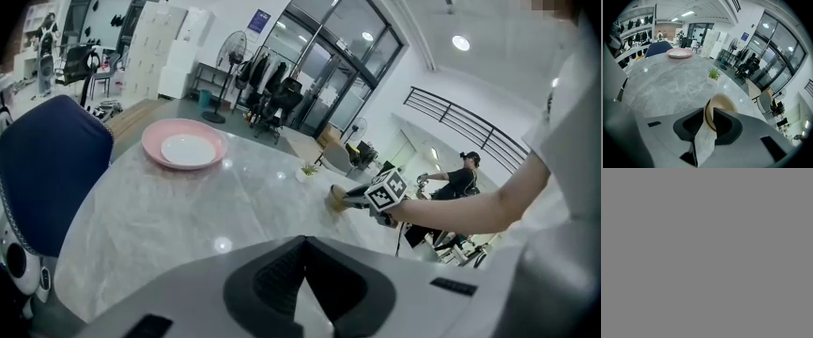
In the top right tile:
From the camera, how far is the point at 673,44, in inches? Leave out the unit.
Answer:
142.3
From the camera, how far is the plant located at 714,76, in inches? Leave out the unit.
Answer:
8.9
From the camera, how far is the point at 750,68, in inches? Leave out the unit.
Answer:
57.2
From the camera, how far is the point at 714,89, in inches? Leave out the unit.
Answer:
10.0
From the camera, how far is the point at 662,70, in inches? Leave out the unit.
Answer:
8.9
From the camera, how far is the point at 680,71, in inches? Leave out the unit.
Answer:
10.3
